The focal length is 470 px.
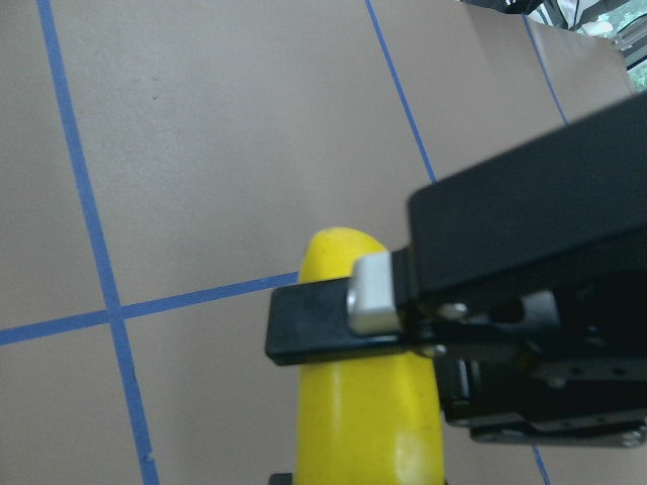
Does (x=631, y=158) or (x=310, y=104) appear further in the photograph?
(x=310, y=104)

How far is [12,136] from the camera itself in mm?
349

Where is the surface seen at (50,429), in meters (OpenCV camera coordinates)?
(-0.177, 0.120, 0.302)

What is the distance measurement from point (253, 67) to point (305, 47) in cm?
8.5

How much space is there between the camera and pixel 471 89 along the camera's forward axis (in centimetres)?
70.4

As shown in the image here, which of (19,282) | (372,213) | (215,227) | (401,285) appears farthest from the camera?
(372,213)

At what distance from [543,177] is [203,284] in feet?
1.076

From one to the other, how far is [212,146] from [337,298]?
1.099ft

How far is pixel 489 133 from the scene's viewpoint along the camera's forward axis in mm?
690

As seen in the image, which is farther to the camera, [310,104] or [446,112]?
[446,112]

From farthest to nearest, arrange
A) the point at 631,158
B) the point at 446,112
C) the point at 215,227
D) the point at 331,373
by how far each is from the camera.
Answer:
the point at 446,112 → the point at 215,227 → the point at 331,373 → the point at 631,158

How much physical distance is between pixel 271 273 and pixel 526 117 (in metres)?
0.555

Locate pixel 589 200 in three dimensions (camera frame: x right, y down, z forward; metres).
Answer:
(0.052, -0.009, 0.091)

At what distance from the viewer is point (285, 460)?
37.5 cm

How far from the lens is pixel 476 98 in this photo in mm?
704

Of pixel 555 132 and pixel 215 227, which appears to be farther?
pixel 215 227

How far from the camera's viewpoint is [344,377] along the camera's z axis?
139 millimetres

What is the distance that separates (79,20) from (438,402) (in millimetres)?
439

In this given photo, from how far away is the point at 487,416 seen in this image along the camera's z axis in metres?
0.153

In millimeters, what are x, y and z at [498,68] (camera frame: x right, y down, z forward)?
(288, -290, 770)

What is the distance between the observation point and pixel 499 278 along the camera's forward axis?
98 millimetres

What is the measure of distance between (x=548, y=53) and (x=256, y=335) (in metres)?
0.819

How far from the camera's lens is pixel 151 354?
0.350 meters
